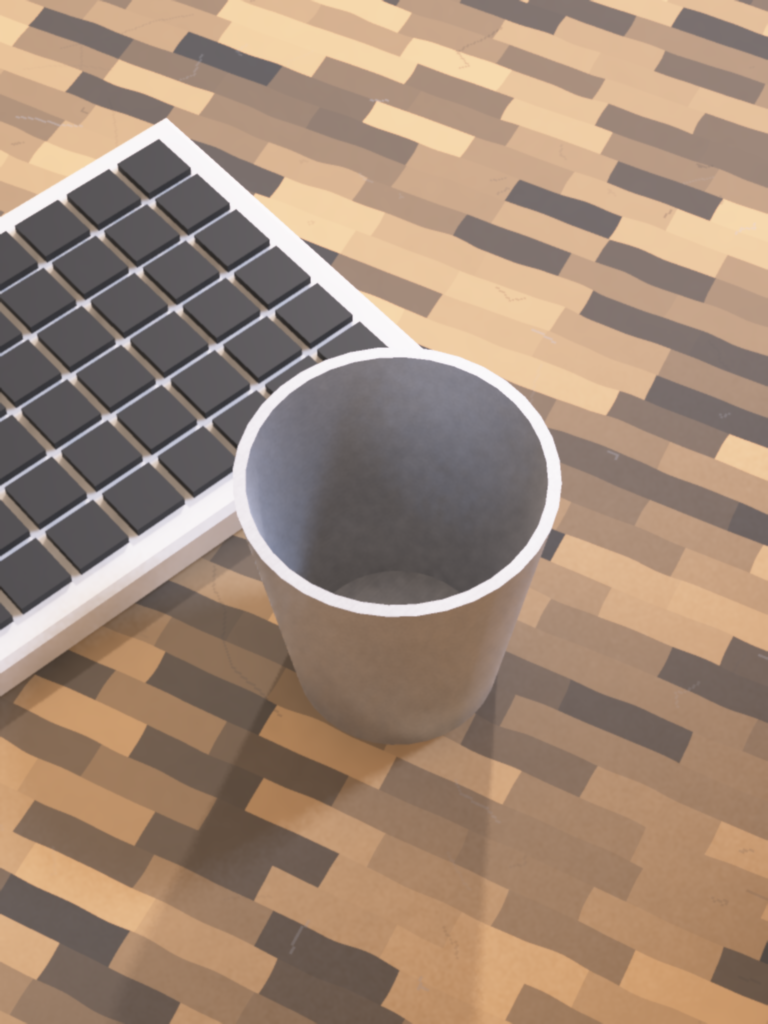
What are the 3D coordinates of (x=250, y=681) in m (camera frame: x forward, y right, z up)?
(0.576, -0.035, -0.045)

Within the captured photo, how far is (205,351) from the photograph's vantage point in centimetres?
62.0

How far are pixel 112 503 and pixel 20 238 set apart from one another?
0.340 feet

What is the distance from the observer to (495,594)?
49.6 cm

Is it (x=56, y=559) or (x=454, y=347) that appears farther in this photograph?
(x=454, y=347)

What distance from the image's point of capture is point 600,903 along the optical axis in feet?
1.771

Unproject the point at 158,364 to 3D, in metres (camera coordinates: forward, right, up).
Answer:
(0.614, -0.064, 0.042)

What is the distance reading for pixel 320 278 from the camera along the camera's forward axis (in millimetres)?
636

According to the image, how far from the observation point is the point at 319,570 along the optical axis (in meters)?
0.575

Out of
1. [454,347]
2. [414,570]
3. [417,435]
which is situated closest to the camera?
[417,435]

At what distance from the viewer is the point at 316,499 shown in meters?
0.557

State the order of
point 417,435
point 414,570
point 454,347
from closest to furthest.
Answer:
point 417,435
point 414,570
point 454,347

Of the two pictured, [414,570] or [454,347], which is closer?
[414,570]

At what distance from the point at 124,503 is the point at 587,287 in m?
0.160

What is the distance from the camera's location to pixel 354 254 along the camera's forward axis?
2.164 ft

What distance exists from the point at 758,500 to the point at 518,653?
0.085 metres

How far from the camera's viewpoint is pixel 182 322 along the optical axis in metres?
0.623

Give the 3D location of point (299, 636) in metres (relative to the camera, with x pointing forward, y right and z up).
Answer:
(0.524, -0.020, -0.030)

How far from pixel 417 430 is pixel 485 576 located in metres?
0.047

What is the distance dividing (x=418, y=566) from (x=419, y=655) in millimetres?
79

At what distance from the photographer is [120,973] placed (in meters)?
0.530

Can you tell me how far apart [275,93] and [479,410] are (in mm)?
205

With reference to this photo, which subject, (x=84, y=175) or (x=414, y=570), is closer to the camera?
(x=414, y=570)
